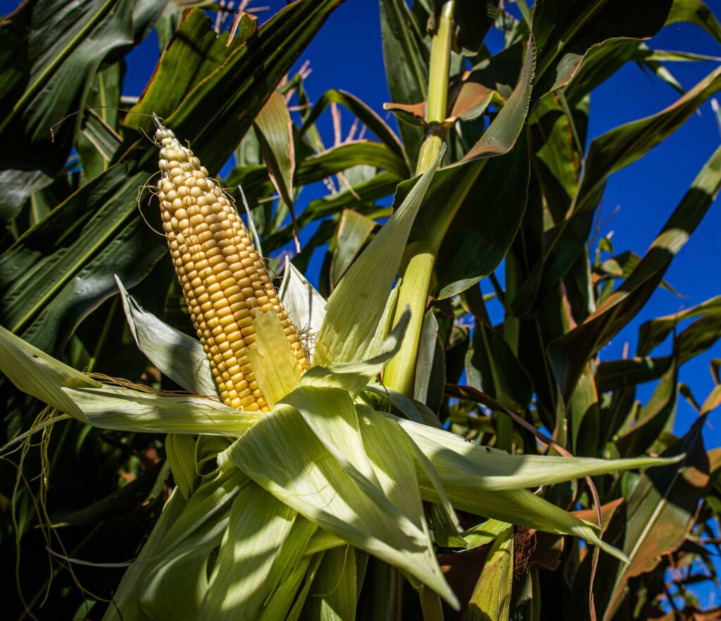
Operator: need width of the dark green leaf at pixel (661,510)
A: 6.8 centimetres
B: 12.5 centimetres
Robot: A
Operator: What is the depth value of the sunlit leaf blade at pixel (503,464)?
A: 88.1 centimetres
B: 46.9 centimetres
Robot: B
